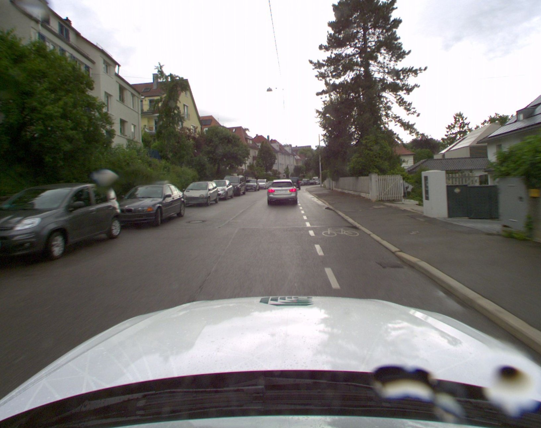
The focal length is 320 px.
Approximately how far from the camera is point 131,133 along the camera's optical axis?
99.3ft

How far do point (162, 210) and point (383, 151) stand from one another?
15.4m

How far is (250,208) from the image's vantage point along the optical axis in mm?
17226

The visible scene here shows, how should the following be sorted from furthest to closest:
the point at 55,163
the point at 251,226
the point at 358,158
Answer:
the point at 358,158, the point at 55,163, the point at 251,226

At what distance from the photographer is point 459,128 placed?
72.3m

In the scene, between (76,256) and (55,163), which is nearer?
(76,256)

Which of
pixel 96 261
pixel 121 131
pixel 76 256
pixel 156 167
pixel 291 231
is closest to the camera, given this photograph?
pixel 96 261

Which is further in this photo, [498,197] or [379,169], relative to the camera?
[379,169]

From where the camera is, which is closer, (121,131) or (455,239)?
(455,239)

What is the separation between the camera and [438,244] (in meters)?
6.65

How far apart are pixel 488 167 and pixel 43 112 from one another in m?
15.7

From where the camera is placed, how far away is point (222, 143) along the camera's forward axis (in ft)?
141

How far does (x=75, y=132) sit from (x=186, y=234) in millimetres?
7302

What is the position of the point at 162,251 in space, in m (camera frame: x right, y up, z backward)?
(-2.36, -0.78, -7.34)

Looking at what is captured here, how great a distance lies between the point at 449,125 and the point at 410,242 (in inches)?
3109

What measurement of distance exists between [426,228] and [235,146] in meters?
38.1

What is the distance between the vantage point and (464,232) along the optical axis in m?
7.68

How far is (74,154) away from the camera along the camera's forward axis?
13.7 meters

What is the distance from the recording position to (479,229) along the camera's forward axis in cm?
796

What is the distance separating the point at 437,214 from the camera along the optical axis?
10.4 metres

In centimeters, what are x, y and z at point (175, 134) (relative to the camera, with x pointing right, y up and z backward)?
(-907, 757, -3036)

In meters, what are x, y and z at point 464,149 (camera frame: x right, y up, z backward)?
(24.98, 8.25, -39.86)

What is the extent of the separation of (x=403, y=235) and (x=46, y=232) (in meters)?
7.76
